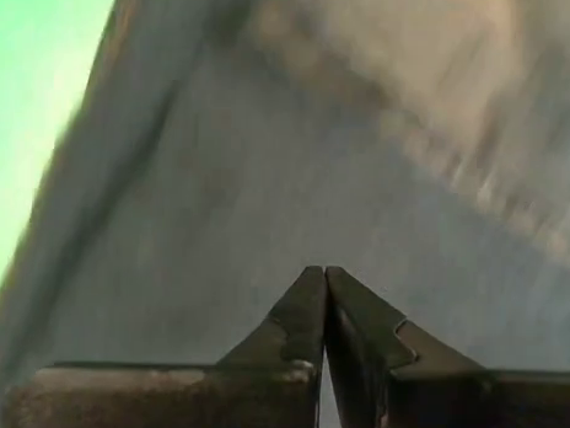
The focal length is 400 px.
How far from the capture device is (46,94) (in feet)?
0.447

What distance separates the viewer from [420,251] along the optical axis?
189 millimetres

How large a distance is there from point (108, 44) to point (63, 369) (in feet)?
0.445

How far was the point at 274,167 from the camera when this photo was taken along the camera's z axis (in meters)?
0.164

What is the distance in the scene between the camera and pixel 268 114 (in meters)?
0.161

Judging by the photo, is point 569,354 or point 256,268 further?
point 569,354

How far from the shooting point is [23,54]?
0.132 metres

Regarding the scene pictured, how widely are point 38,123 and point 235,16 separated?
0.269ft

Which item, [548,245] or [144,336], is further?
[548,245]

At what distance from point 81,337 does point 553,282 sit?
0.231 meters

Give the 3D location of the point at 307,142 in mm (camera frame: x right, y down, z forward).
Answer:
(9, -30, 166)

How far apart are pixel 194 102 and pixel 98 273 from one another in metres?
0.075

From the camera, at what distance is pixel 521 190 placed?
19.9 centimetres

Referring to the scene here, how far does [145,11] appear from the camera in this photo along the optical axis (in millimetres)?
142

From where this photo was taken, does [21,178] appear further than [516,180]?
No

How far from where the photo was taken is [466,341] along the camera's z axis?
205 millimetres

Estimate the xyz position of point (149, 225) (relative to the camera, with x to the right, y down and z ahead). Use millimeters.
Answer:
(-53, 5, 152)

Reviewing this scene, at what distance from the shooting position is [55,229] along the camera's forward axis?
0.467 feet

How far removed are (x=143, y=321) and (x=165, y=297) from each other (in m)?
0.013

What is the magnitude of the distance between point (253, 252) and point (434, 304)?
95 mm

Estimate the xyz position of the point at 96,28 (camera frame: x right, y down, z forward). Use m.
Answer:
(-0.067, -0.066, 0.139)
